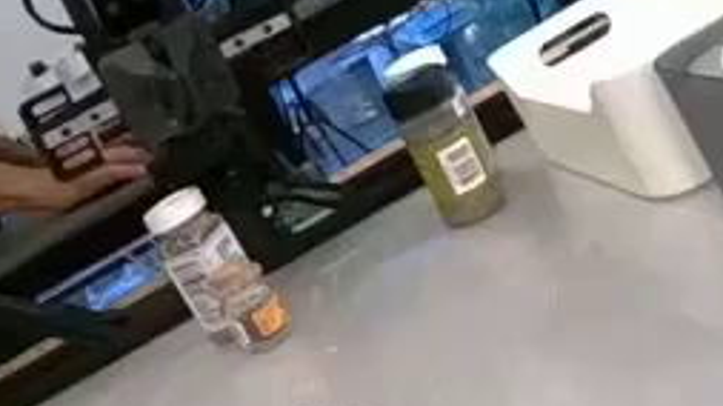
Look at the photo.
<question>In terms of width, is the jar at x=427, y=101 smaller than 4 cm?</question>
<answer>No</answer>
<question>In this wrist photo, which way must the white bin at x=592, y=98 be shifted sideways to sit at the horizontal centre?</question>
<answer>Left</answer>
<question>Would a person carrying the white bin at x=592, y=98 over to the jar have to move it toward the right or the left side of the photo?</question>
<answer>Left</answer>
